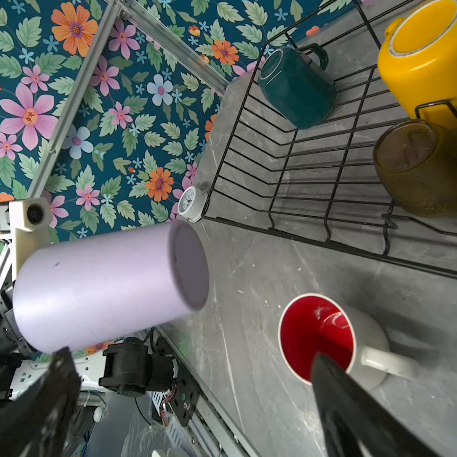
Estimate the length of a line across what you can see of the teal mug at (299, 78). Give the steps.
Physical size ~ 12.6 cm
Endpoints: (273, 52), (331, 110)
Size in pixels = sqrt((331 - 273)**2 + (110 - 52)**2) = 82 px
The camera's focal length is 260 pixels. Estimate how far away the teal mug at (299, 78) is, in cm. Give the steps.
Depth = focal length * physical size / size in pixels = 260 * 12.6 / 82 = 40.0 cm
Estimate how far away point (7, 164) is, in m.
0.65
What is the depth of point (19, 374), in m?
0.42
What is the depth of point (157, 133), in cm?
82.5
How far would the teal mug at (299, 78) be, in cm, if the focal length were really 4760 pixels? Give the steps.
Depth = focal length * physical size / size in pixels = 4760 * 12.6 / 82 = 731.4 cm
